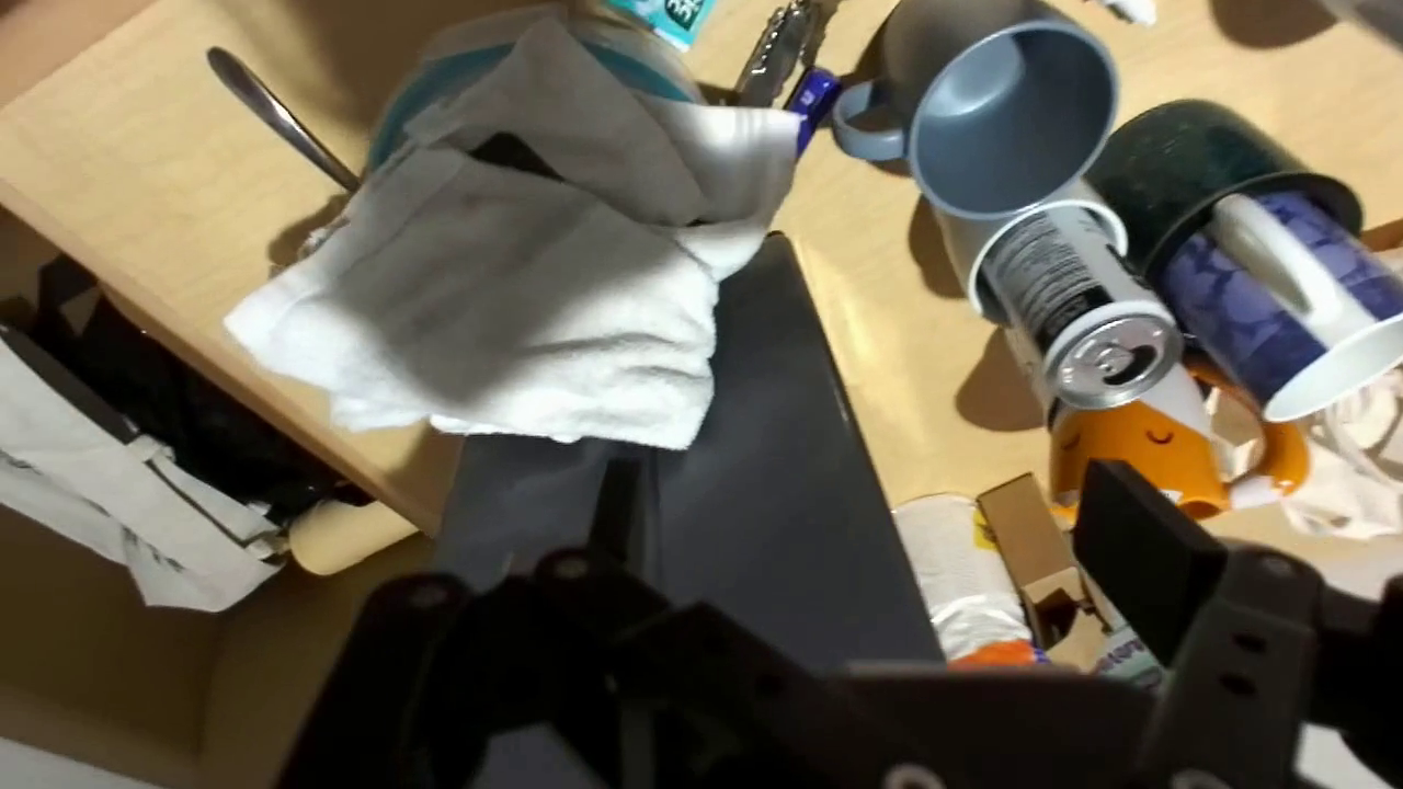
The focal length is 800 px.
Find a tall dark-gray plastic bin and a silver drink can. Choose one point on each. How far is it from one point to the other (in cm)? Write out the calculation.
Tall dark-gray plastic bin: pixel (756, 516), depth: about 32.3 cm
Silver drink can: pixel (1085, 302), depth: about 35.2 cm
Difference in the image plane: about 17.1 cm
Depth difference = 35.2 - 32.3 = 2.9 cm
Distance = sqrt(difference in the image plane^2 + depth difference^2) = sqrt(17.1^2 + 2.9^2) = 17.3 cm
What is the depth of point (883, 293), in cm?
51.7
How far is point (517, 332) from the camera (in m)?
0.35
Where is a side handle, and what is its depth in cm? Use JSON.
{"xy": [873, 144], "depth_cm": 35.6}
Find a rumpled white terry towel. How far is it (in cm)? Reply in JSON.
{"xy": [525, 308], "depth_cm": 34.7}
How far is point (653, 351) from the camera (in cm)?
34.8
